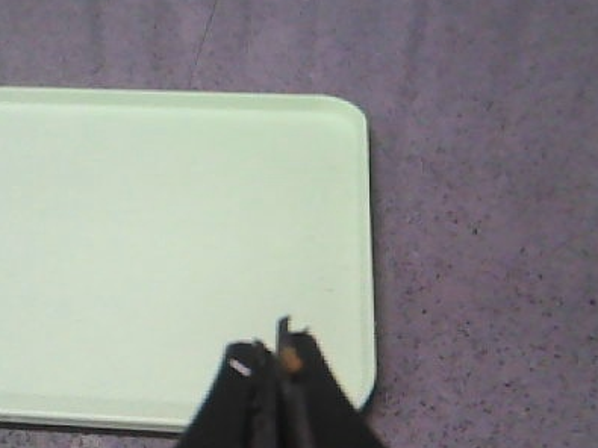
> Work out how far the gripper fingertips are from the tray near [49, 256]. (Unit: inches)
That's about 12.1 in.
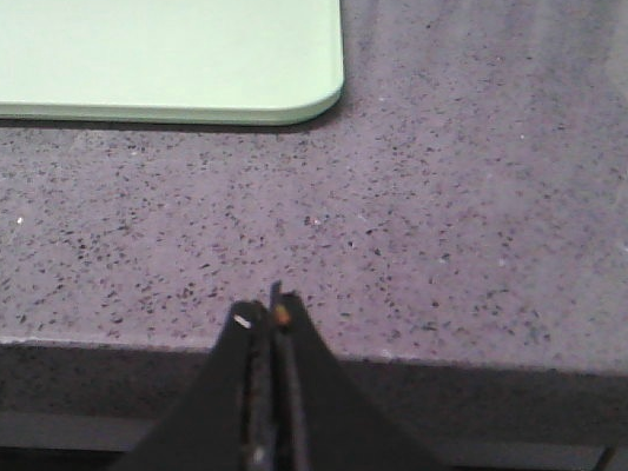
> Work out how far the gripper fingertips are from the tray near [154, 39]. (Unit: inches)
That's about 11.4 in.
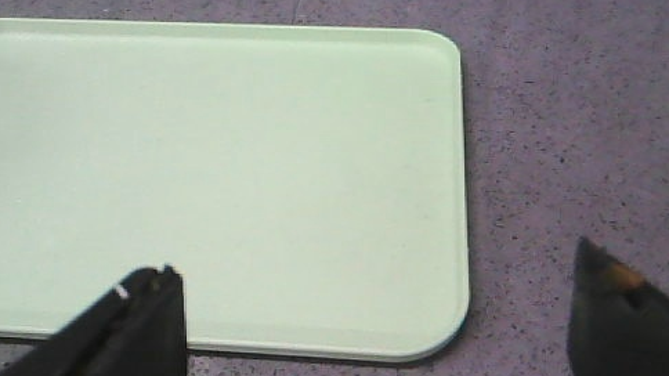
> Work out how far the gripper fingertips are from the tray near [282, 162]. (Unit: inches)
That's about 11.5 in.
